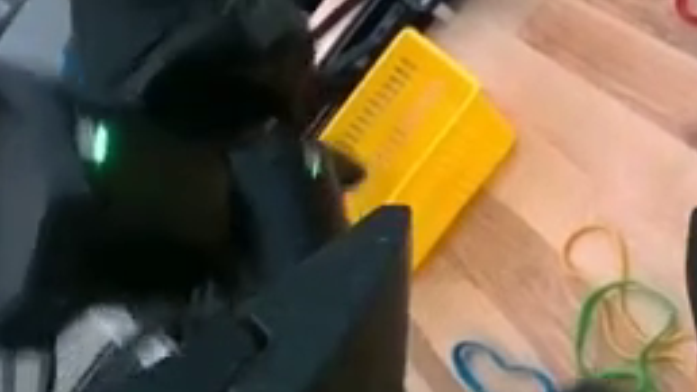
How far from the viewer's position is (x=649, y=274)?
16.70 inches

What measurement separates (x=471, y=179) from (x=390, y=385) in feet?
1.464

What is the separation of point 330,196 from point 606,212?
0.230 meters

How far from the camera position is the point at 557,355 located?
44.9cm

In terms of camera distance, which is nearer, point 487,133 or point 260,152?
point 260,152

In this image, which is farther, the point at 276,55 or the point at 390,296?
the point at 276,55

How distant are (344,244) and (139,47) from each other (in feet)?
0.633

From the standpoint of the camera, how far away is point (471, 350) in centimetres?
49.5

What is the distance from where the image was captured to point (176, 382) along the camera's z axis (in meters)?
0.069

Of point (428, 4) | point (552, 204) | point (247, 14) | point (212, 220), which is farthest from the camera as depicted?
point (428, 4)

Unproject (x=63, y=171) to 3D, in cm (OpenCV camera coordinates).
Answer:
(-6.6, -0.6, 21.7)

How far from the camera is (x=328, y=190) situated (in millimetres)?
281

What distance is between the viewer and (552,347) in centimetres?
45.2

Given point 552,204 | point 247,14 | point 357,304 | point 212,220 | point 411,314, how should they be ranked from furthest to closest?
1. point 411,314
2. point 552,204
3. point 247,14
4. point 212,220
5. point 357,304

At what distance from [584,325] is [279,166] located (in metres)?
0.231

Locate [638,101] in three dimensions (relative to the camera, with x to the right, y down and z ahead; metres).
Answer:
(0.164, -0.053, 0.478)

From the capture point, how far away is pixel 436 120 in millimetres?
603

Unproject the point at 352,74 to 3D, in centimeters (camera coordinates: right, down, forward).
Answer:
(0.4, -9.3, 67.2)

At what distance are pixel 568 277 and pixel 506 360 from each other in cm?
5.5

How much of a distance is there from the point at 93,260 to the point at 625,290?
28.7cm

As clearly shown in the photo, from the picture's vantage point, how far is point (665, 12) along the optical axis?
1.606ft

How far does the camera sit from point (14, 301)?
0.218 meters

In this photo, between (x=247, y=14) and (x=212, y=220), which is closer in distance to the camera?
(x=212, y=220)
